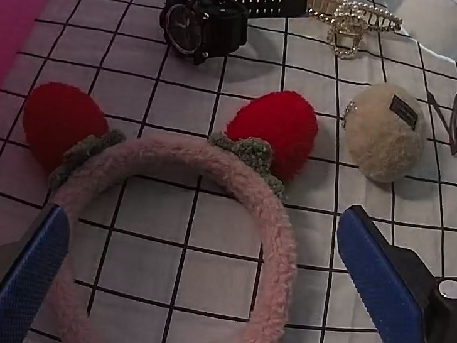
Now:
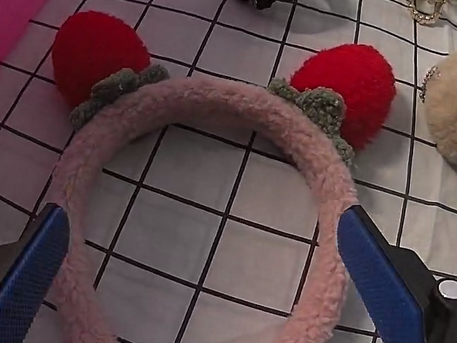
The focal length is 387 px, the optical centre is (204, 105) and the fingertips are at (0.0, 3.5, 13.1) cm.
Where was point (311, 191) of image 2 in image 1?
[253, 219]
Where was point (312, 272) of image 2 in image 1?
[261, 284]
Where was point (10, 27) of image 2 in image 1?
out of view
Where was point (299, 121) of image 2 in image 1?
[236, 166]
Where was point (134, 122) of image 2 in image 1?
[101, 180]
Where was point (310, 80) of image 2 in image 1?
[242, 131]
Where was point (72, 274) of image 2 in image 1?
[69, 308]
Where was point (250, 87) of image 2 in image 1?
[193, 139]
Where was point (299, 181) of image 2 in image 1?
[242, 212]
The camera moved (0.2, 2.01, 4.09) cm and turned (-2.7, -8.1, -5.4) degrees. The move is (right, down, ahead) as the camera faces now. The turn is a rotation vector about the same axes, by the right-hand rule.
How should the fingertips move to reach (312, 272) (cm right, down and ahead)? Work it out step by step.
In image 1: (261, 284)
Lens distortion: too large to triangulate
Depth by eye: about 16.0 cm
Right of the camera: about 4.9 cm
Down from the camera: about 7.6 cm
From the fingertips = (right, down, depth) - fingertips = (4.9, 7.6, 16.0) - (0.0, 3.5, 13.1) = (4.9, 4.1, 2.9) cm
Would closing now pinch that exact spot? no
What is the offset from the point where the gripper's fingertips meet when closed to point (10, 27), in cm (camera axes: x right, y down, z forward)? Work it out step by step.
In image 1: out of view, so can't triangulate
Depth by eye: about 22.5 cm
Right of the camera: about -12.7 cm
Down from the camera: about -5.1 cm
From the fingertips = (right, down, depth) - fingertips = (-12.7, -5.1, 22.5) - (0.0, 3.5, 13.1) = (-12.7, -8.6, 9.4) cm
Would closing now pinch that exact spot? no
